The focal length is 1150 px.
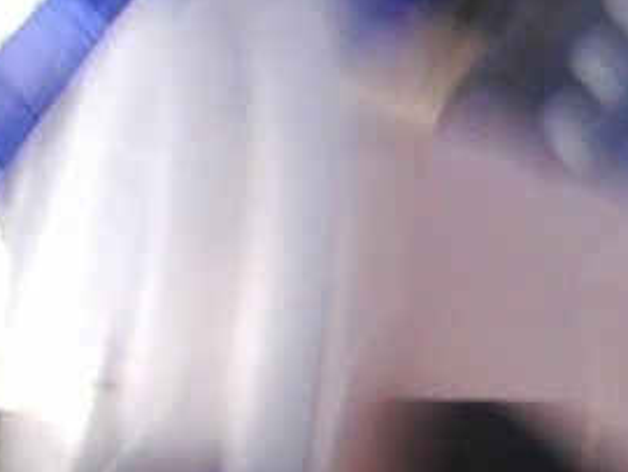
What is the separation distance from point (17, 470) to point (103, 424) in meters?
0.020

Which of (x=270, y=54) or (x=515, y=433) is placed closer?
(x=515, y=433)

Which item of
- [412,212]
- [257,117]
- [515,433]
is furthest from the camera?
[412,212]

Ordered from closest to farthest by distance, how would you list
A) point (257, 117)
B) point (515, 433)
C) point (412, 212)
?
point (515, 433) < point (257, 117) < point (412, 212)

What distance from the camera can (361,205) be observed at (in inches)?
9.23

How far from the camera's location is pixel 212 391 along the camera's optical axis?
126mm

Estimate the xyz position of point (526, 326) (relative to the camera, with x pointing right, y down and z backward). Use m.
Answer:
(0.042, 0.018, -0.237)

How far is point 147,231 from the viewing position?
147 mm

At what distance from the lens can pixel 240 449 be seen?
0.395 ft

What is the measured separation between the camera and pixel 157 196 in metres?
0.148

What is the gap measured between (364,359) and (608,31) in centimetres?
50.9

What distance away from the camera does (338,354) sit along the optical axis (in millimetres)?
126

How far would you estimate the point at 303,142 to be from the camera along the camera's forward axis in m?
0.136

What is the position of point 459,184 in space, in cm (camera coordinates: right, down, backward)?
(3.3, -1.2, -26.9)

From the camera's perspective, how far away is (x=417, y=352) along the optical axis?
0.223m

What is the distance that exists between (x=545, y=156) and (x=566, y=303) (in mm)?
274

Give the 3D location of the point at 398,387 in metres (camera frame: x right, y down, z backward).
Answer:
(0.009, 0.016, -0.124)

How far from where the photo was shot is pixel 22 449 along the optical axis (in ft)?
0.378

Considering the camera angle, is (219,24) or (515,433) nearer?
(515,433)

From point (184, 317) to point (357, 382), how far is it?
0.90 inches

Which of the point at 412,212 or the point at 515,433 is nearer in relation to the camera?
the point at 515,433

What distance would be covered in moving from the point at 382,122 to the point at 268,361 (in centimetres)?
5.6
